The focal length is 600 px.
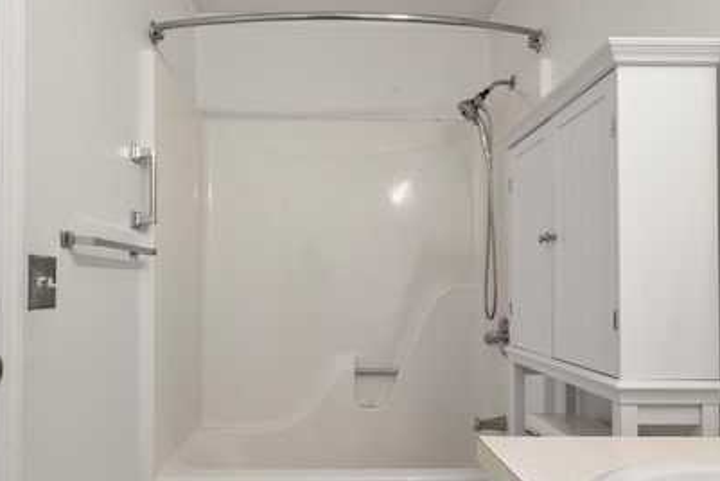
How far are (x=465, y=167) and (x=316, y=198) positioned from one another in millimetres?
779

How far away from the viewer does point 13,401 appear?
1184 millimetres

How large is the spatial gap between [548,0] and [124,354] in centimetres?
191

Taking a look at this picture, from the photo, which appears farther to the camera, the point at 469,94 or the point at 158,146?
the point at 469,94

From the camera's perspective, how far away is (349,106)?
308 cm

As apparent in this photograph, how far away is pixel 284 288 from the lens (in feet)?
9.90

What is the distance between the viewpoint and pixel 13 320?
1.19 metres

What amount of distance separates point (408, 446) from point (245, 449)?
2.52 ft

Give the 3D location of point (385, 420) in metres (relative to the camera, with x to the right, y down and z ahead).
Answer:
(0.12, 0.85, 2.80)

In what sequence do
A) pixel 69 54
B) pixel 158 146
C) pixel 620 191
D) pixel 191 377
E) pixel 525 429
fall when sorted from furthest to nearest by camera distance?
pixel 191 377
pixel 158 146
pixel 525 429
pixel 69 54
pixel 620 191

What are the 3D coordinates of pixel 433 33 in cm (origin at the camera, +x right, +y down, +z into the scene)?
(37, -103, 310)

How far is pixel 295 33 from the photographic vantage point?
120 inches

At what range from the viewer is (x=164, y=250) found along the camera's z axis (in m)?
2.29

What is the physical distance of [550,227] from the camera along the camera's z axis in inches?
61.6

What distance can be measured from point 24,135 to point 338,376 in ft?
6.33

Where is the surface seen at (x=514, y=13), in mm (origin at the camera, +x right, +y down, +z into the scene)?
(646, -946, 2608)

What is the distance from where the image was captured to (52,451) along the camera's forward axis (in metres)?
1.38

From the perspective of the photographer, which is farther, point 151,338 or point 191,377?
point 191,377

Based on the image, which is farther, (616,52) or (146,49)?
(146,49)

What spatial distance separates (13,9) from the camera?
48.2 inches

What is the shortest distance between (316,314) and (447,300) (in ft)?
2.15

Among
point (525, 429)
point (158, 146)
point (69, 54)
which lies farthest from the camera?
point (158, 146)

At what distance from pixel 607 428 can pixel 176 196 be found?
1.82 m
